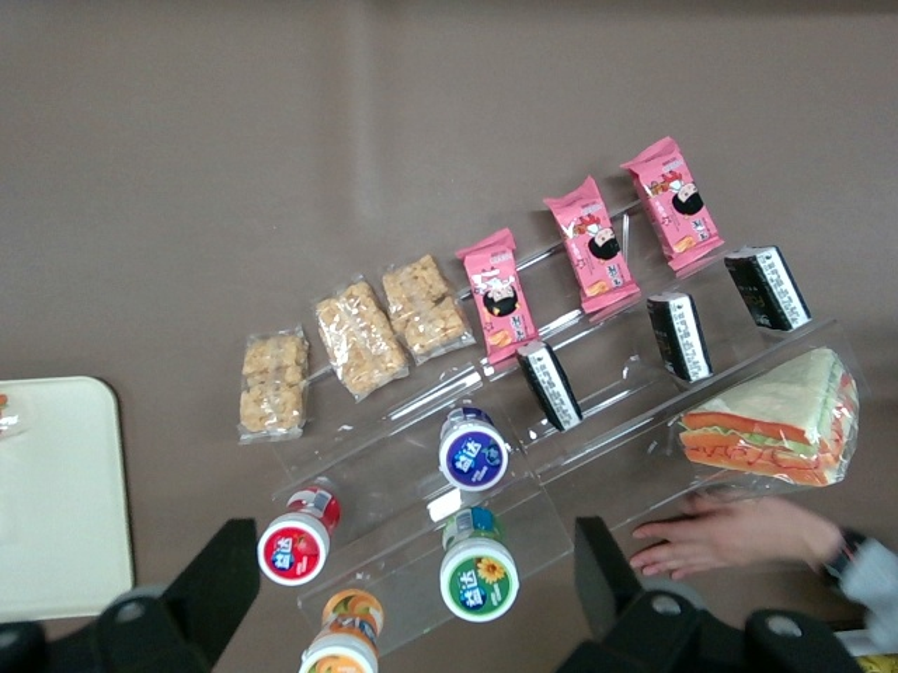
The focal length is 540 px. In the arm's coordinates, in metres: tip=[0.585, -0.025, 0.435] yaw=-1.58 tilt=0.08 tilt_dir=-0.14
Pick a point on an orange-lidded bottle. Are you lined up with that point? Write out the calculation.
Orange-lidded bottle: at (344, 635)
Where the gripper would land: (445, 364)
Error right in the image: about -0.075 m
Error up in the image: about -0.175 m
Image right, in the arm's axes = (cos(yaw), sin(yaw)) = (cos(-1.58), sin(-1.58)) = (-0.009, -1.000)
Image up, in the arm's axes = (-sin(yaw), cos(yaw)) = (1.000, -0.009)
Move = error right * image right + error up * image up = -0.075 * (-0.009, -1.000) + (-0.175) * (1.000, -0.009) = (-0.174, 0.077) m
New position = tip + move = (0.585, -0.025) + (-0.174, 0.077) = (0.411, 0.052) m
Length of the move = sqrt((-0.174)^2 + 0.077^2) = 0.190 m
Lined up (within 0.02 m)? 0.190 >= 0.02, so no
